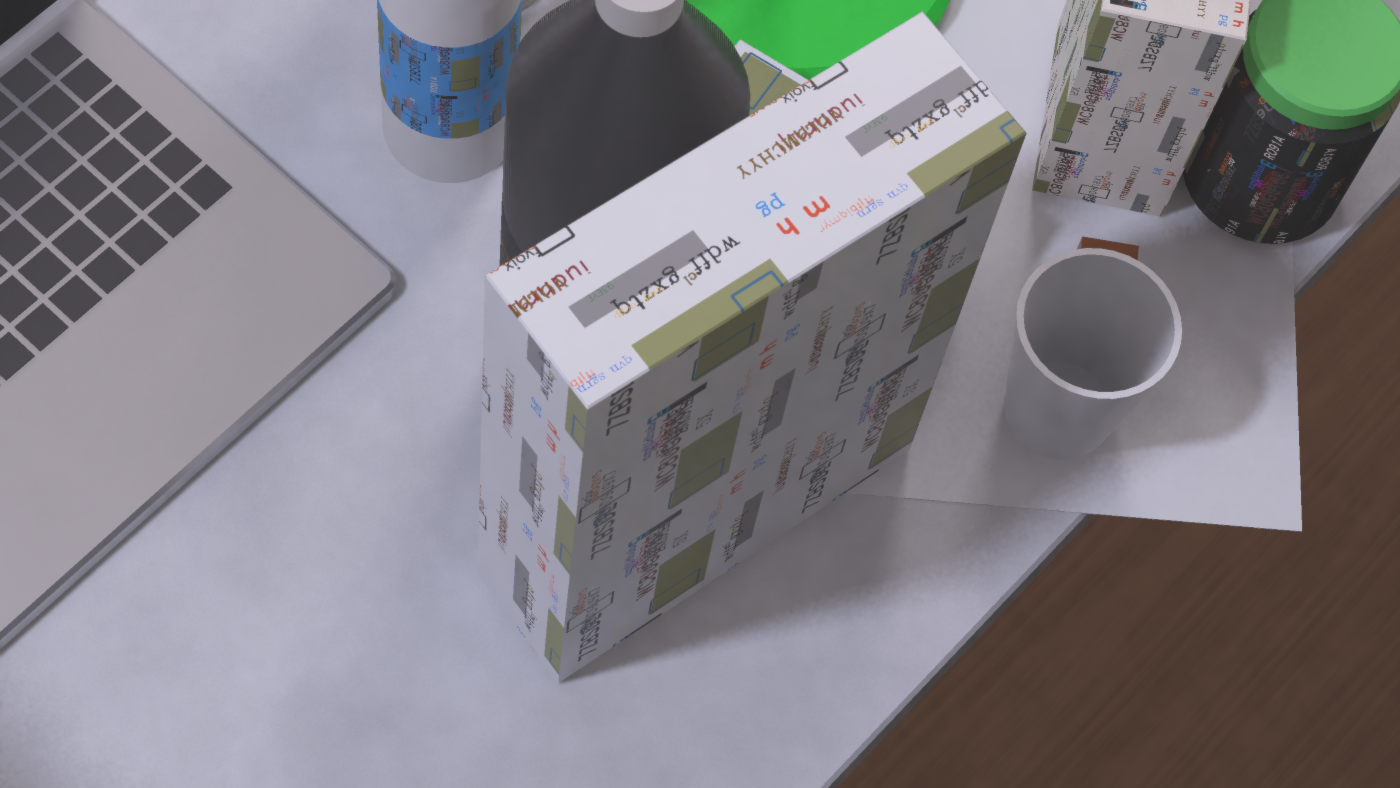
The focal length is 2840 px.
[INFO] the box at (x=1133, y=96) → the jar at (x=1296, y=117) length: 7 cm
[INFO] the cup at (x=1089, y=346) z-depth: 123 cm
[INFO] 3D dist pixel (x=10, y=58) to the cup at (x=1089, y=346): 49 cm
[INFO] the jar at (x=1296, y=117) camera distance: 118 cm
[INFO] range to the box at (x=1133, y=96): 120 cm
[INFO] pixel (x=32, y=85) distance to camera: 125 cm
[INFO] pixel (x=263, y=363) range from camera: 120 cm
[INFO] depth to pixel (x=1054, y=261): 117 cm
